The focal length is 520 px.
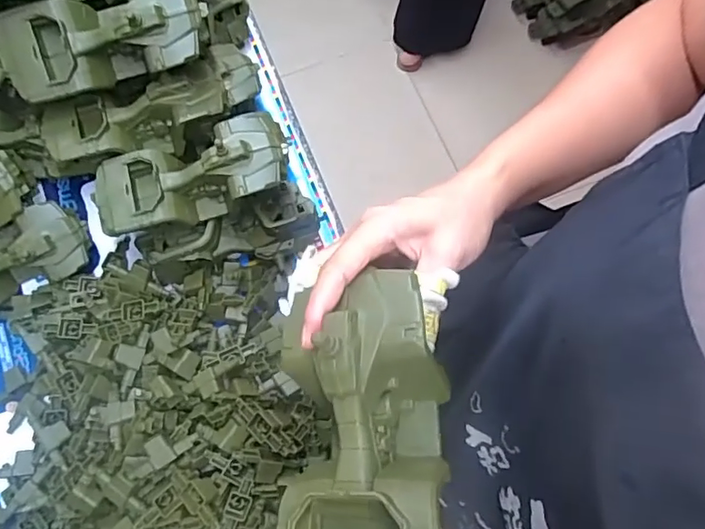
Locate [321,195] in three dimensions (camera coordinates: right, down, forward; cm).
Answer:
(-3.8, -7.8, 60.7)

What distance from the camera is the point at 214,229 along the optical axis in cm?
51.2

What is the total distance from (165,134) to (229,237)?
121 mm

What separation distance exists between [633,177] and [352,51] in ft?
4.82

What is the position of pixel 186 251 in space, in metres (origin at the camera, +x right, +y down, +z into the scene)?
(-0.163, -0.013, 0.499)

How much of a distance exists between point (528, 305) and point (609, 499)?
0.09m

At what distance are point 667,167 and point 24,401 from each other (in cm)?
55.5

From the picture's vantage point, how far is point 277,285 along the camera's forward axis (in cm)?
56.1

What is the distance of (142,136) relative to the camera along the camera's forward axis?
508 mm

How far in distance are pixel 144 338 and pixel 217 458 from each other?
0.14 m

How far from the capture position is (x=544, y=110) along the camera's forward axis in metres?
0.34

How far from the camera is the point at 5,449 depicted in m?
0.49

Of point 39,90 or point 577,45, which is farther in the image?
point 577,45

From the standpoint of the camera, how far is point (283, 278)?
0.56m

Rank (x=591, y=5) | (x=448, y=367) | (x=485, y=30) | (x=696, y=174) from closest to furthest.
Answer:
(x=696, y=174), (x=448, y=367), (x=591, y=5), (x=485, y=30)

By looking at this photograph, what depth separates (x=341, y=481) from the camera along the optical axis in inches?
9.32

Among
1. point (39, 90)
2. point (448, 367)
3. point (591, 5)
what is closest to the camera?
point (448, 367)

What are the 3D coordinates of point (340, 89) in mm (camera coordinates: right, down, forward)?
(-43, -513, 1584)

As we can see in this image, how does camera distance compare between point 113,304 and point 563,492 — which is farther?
point 113,304

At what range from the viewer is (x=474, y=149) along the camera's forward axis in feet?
5.33

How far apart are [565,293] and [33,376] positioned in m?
0.50

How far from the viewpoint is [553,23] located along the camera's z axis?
141.6cm

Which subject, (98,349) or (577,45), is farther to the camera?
(577,45)
